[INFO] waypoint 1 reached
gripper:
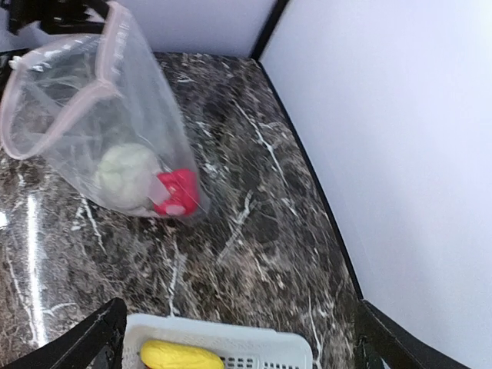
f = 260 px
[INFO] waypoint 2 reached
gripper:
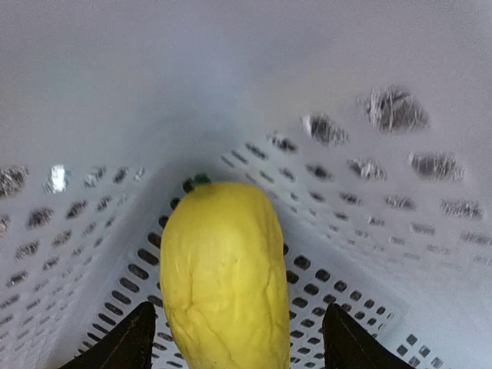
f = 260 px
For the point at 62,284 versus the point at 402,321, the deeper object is the point at 402,321.
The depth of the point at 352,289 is 135 millimeters.
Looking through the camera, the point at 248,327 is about 68 millimeters away.
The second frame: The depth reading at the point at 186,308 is 72 millimeters.
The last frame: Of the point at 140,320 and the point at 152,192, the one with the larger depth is the point at 152,192.
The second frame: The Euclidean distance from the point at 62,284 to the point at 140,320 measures 33 millimeters.
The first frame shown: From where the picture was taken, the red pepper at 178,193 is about 355 millimeters away.
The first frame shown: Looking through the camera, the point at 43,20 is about 162 millimeters away.
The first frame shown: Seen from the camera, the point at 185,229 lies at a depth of 446 millimeters.
